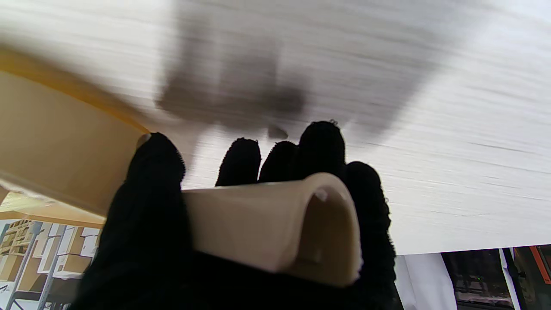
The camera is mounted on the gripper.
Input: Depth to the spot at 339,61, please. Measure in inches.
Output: 3.3
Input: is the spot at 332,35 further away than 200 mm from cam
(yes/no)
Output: No
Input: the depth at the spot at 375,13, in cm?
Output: 6.9
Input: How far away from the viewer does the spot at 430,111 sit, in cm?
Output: 10.3
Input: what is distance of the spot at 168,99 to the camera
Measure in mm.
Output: 115
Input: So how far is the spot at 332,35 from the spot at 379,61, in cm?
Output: 2.1
